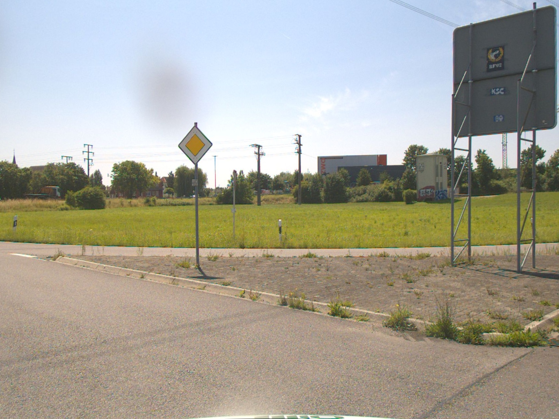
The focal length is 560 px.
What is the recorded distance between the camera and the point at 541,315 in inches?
289

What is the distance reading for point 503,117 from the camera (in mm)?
13033

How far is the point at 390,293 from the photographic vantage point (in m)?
8.95

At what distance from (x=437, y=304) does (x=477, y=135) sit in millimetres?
6502

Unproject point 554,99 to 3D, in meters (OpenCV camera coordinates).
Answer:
(5.95, -2.27, 12.30)

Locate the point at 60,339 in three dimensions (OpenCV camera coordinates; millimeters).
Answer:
(-2513, 1423, 6434)

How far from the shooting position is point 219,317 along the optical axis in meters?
7.78

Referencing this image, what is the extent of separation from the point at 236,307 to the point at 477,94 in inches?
329

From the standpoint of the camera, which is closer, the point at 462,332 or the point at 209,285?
the point at 462,332

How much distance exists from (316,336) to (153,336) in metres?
1.92

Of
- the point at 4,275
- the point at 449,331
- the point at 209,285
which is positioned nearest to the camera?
the point at 449,331

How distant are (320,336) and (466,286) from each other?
3.97 meters

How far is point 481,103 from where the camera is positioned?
13.4m

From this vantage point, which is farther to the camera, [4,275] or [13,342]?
[4,275]

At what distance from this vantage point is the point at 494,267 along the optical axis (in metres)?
12.2

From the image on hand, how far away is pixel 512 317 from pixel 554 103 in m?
6.97

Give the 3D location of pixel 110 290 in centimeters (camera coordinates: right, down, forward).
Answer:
(-298, 136, 989)

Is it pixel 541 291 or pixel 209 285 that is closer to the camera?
pixel 541 291

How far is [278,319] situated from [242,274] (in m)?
3.67

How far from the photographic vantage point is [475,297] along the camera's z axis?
8669 millimetres

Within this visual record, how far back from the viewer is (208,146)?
12128 mm

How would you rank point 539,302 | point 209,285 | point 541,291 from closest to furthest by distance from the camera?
point 539,302 → point 541,291 → point 209,285

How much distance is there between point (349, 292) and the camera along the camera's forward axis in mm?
8999
